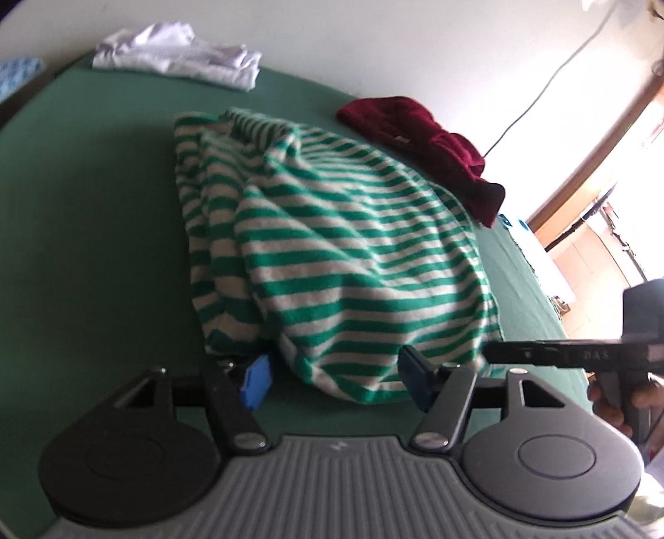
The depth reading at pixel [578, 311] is two hundred ten centimetres.
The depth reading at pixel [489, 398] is nine centimetres.
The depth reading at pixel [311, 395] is sixteen centimetres.
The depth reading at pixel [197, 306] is sixteen centimetres.
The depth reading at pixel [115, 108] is twenty-three centimetres.
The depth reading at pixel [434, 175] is fifty centimetres.
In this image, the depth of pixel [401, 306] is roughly sixteen centimetres.
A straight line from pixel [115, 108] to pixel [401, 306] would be thirty-five centimetres long.
